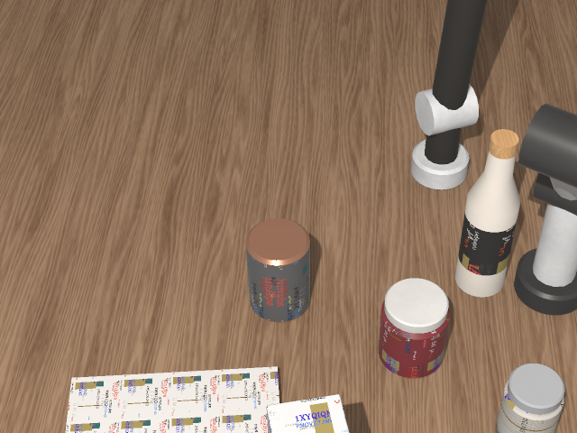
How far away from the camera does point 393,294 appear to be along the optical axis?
1.110 meters

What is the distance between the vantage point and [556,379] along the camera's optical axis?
3.375ft

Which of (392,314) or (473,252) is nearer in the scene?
(392,314)

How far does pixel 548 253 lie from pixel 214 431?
432 mm

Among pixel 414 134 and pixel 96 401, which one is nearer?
pixel 96 401

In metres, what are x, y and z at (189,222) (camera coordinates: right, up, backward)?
(-0.130, -0.008, -1.329)

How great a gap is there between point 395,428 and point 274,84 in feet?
2.041

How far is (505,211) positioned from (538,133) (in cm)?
17.8

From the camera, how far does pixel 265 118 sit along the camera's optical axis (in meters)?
1.474

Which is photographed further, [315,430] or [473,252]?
[473,252]

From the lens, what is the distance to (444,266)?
126.7 cm

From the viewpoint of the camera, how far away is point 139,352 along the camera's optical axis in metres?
1.182

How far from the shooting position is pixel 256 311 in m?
1.210

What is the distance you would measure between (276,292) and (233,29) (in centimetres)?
61.3

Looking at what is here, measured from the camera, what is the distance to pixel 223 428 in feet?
3.558

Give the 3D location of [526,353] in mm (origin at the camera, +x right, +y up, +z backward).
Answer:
(277, -159, -1171)

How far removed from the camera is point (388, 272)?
4.137ft
